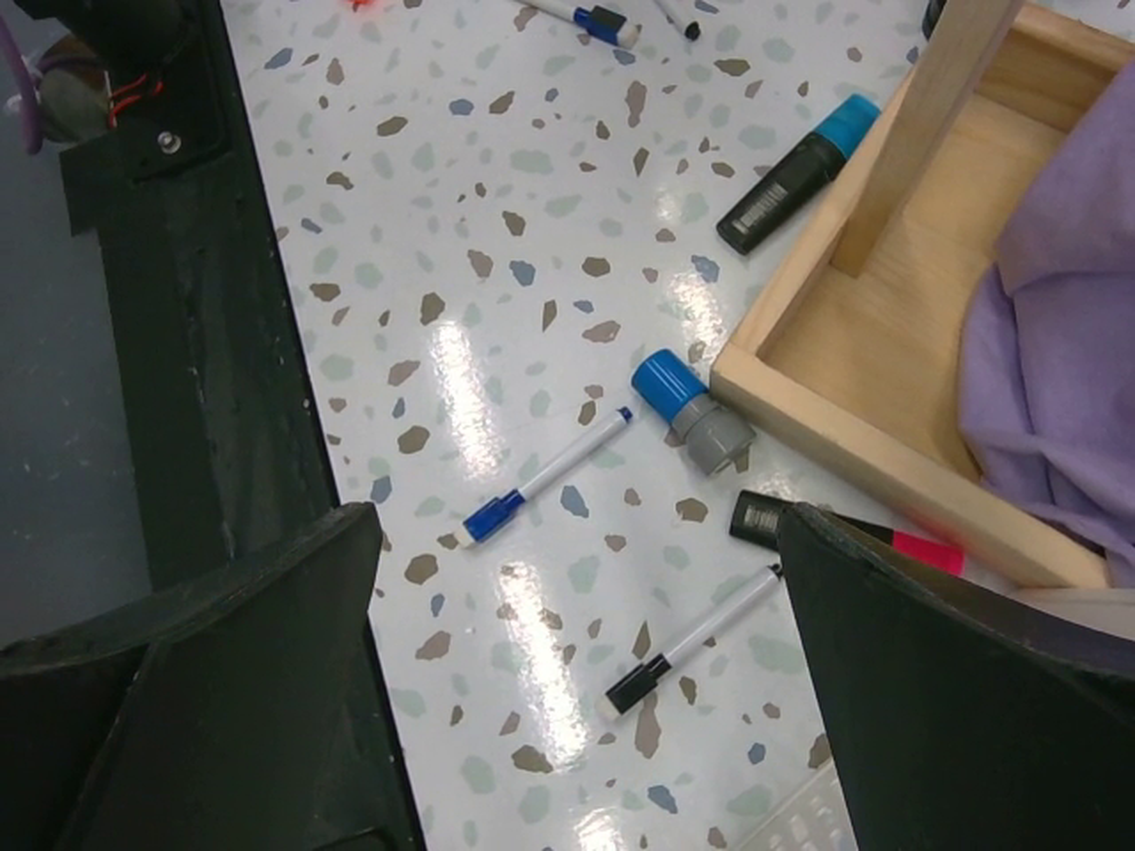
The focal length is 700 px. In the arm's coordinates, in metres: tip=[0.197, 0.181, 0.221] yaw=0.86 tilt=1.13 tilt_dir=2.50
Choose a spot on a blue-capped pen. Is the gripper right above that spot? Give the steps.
Blue-capped pen: pixel (499, 509)
Going straight down, the gripper lands at: (642, 574)
Error right in the image ≈ -0.072 m
Error up in the image ≈ 0.033 m
Image right, in the arm's axes = (cos(yaw), sin(yaw)) = (cos(0.86), sin(0.86)) = (0.652, 0.758)
Image up, in the arm's axes = (-sin(yaw), cos(yaw)) = (-0.758, 0.652)
Move = error right × image right + error up × image up = -0.072 × (0.652, 0.758) + 0.033 × (-0.758, 0.652) = (-0.072, -0.033) m
Goal = tip + move = (0.197, 0.181) + (-0.072, -0.033) = (0.125, 0.148) m
Distance to move = √((-0.072)² + (-0.033)²) = 0.079 m
Lined up (within 0.02 m)? 0.079 ≥ 0.02, so no
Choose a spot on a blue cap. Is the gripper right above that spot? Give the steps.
Blue cap: pixel (848, 123)
Going straight down, the gripper lands at: (642, 574)
Error right in the image ≈ 0.118 m
Error up in the image ≈ 0.235 m
Image right, in the arm's axes = (cos(yaw), sin(yaw)) = (cos(0.86), sin(0.86)) = (0.652, 0.758)
Image up, in the arm's axes = (-sin(yaw), cos(yaw)) = (-0.758, 0.652)
Move = error right × image right + error up × image up = 0.118 × (0.652, 0.758) + 0.235 × (-0.758, 0.652) = (-0.101, 0.243) m
Goal = tip + move = (0.197, 0.181) + (-0.101, 0.243) = (0.096, 0.424) m
Distance to move = √((-0.101)² + 0.243²) = 0.263 m
Lined up (within 0.02 m)? 0.263 ≥ 0.02, so no
